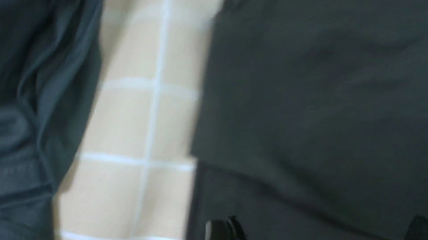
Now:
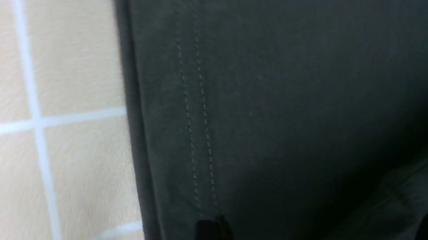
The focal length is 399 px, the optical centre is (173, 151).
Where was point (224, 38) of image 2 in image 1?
[279, 73]
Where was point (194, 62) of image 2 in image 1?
[258, 80]
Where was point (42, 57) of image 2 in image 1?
[173, 48]
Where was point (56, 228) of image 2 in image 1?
[148, 147]
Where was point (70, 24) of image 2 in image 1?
[194, 36]
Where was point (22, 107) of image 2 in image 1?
[153, 72]
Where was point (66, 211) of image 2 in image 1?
[156, 140]
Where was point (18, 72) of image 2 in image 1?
[157, 52]
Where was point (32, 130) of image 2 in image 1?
[153, 87]
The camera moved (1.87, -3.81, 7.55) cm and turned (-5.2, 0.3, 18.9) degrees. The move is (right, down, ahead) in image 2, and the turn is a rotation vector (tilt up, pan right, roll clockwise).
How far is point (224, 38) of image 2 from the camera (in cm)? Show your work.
Match in image 1: (279, 73)
Lens distortion: small
Without the rotation = (279, 73) rotated by (5.2, -0.3, -18.9) degrees = (242, 4)
Disparity in y = 4 - 38 = -34 px
Pixels from centre = 4 - 151 = -147 px
Depth = (focal length * move down - pixels from centre * move ahead) / disparity = (399 * (-3.81) - (-147) * 7.55) / (-34) = (-1520.19 - (-1109.85)) / (-34) = -410.34 / (-34) = 12.1 cm
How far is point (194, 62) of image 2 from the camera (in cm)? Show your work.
Match in image 1: (258, 80)
Lens distortion: small
Without the rotation = (258, 80) rotated by (5.2, -0.3, -18.9) degrees = (224, 18)
Disparity in y = 18 - 62 = -44 px
Pixels from centre = 18 - 151 = -133 px
Depth = (focal length * move down - pixels from centre * move ahead) / disparity = (399 * (-3.81) - (-133) * 7.55) / (-44) = (-1520.19 - (-1004.15)) / (-44) = -516.04 / (-44) = 11.7 cm
